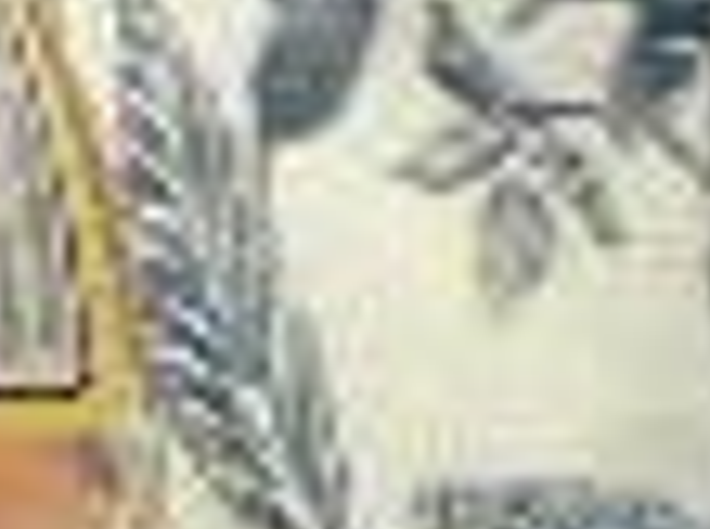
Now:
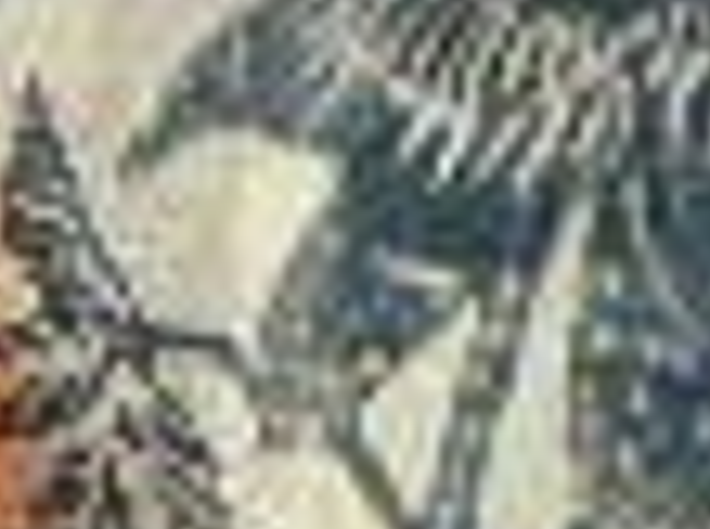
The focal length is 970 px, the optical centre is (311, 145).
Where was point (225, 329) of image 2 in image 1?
[587, 96]
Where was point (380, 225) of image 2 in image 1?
[659, 29]
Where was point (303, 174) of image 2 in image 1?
[613, 12]
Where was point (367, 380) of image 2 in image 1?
[666, 103]
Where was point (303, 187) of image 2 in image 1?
[614, 18]
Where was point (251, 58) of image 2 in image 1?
out of view
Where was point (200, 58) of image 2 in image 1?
out of view
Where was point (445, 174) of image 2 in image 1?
out of view
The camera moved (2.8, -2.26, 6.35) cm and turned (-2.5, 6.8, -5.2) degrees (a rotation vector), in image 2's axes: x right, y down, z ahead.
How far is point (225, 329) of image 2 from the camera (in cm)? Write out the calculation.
Match in image 1: (587, 96)
Lens distortion: small
Without the rotation = (587, 96) rotated by (2.5, -6.8, 5.2) degrees = (472, 75)
Disparity in y = 75 - 329 = -254 px
Pixels from centre = 75 - 145 = -70 px
Depth = (focal length * move down - pixels from centre * move ahead) / disparity = (970 * (-2.26) - (-70) * 6.35) / (-254) = (-2192.2 - (-444.5)) / (-254) = -1747.7 / (-254) = 6.9 cm
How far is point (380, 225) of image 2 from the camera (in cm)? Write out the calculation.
Match in image 1: (659, 29)
Lens distortion: too large to triangulate
Depth ≈ 6.4 cm
